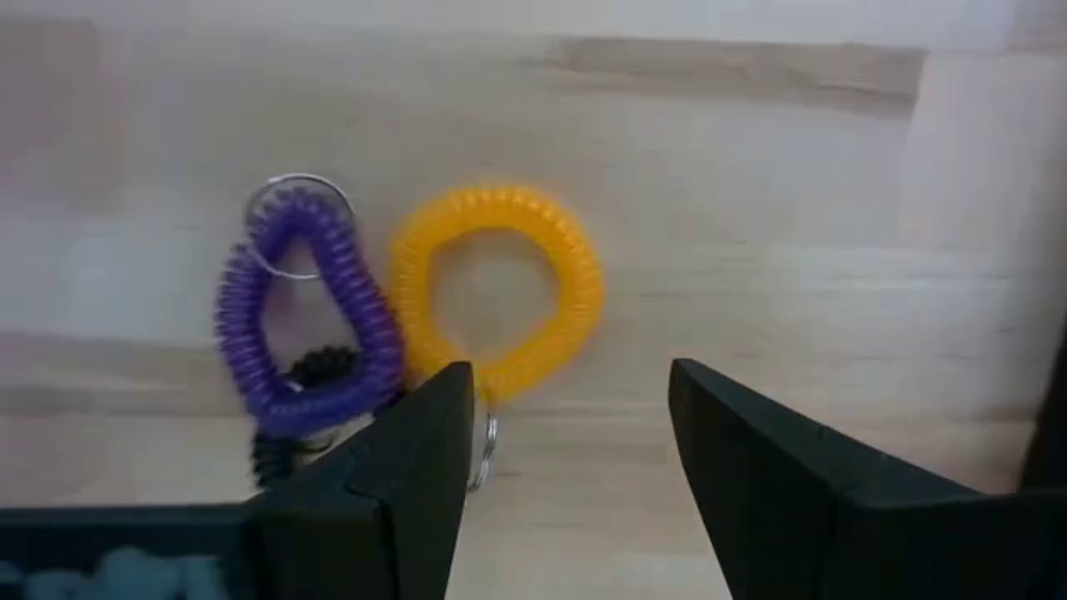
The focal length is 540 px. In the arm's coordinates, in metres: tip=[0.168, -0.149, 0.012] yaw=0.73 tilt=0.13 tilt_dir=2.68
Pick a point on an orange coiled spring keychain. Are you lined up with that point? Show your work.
Orange coiled spring keychain: at (497, 312)
Going straight down, the gripper lands at: (578, 348)
Gap right in the picture ≈ -0.020 m
Gap up in the picture ≈ 0.008 m
Picture right, in the arm's axes = (cos(yaw), sin(yaw)) = (cos(0.73), sin(0.73)) = (0.745, 0.667)
Picture up, in the arm's axes = (-sin(yaw), cos(yaw)) = (-0.667, 0.745)
Move = gap right × picture right + gap up × picture up = -0.020 × (0.745, 0.667) + 0.008 × (-0.667, 0.745) = (-0.020, -0.007) m
Goal = tip + move = (0.168, -0.149) + (-0.020, -0.007) = (0.148, -0.156) m
Distance to move = √((-0.020)² + (-0.007)²) = 0.021 m
Lined up (within 0.02 m)? 0.021 ≥ 0.02, so no
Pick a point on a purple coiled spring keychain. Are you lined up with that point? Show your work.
Purple coiled spring keychain: at (304, 334)
Going straight down, the gripper lands at: (578, 348)
Gap right in the picture ≈ -0.068 m
Gap up in the picture ≈ 0.002 m
Picture right, in the arm's axes = (cos(yaw), sin(yaw)) = (cos(0.73), sin(0.73)) = (0.745, 0.667)
Picture up, in the arm's axes = (-sin(yaw), cos(yaw)) = (-0.667, 0.745)
Move = gap right × picture right + gap up × picture up = -0.068 × (0.745, 0.667) + 0.002 × (-0.667, 0.745) = (-0.052, -0.044) m
Goal = tip + move = (0.168, -0.149) + (-0.052, -0.044) = (0.116, -0.193) m
Distance to move = √((-0.052)² + (-0.044)²) = 0.068 m
Lined up (within 0.02 m)? 0.068 ≥ 0.02, so no
